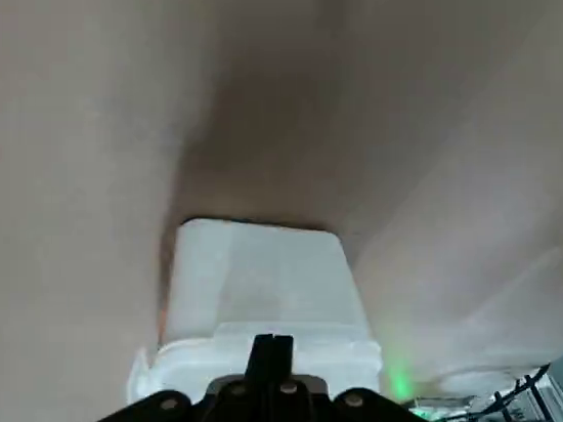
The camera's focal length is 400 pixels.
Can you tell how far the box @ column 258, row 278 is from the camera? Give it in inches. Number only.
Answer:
10.6
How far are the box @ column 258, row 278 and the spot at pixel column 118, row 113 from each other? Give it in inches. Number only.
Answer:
5.3
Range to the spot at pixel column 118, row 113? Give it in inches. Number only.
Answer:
8.9
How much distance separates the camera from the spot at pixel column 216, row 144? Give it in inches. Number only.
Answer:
9.9
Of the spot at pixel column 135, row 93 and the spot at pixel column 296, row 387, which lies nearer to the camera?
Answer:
spot at pixel column 296, row 387
